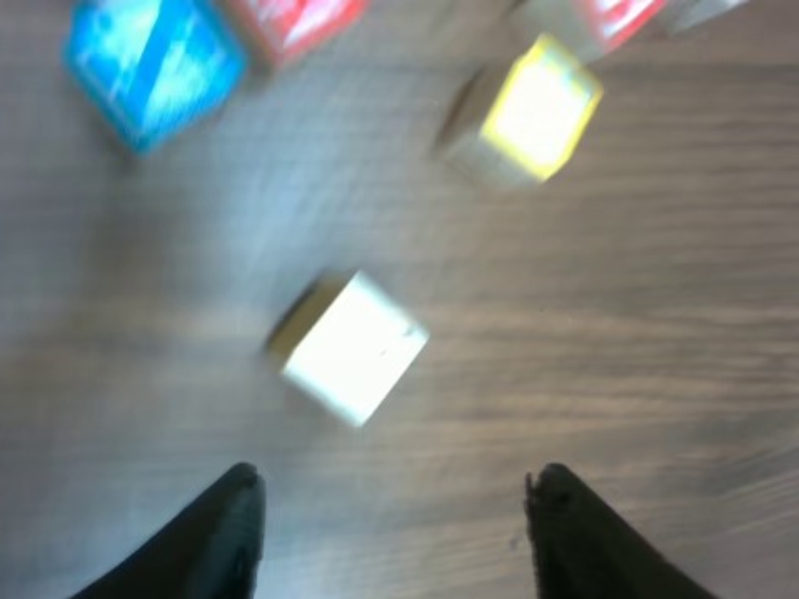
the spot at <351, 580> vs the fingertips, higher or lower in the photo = lower
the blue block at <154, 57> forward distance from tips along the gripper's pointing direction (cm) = 7.2
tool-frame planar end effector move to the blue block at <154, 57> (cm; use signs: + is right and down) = -5.7, -6.8
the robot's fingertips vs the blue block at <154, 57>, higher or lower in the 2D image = lower
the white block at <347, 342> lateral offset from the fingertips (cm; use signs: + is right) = -1.2
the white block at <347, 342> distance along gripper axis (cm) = 6.3
